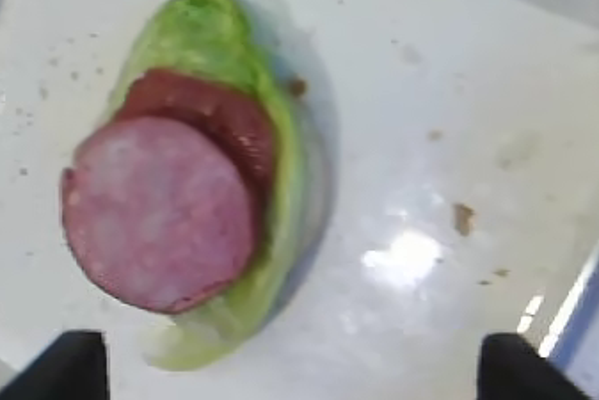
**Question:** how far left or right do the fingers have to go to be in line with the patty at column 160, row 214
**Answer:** left: 40 mm

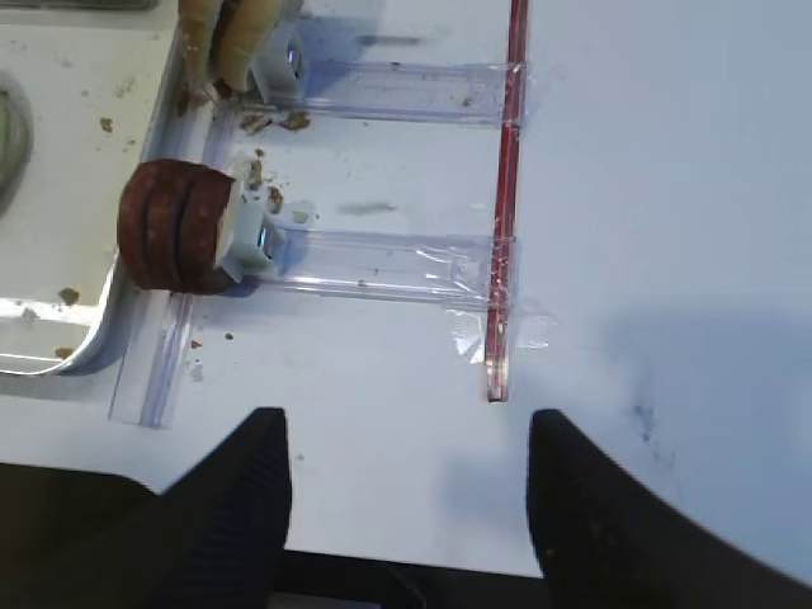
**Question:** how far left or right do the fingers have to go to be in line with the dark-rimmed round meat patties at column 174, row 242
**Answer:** left: 103 mm

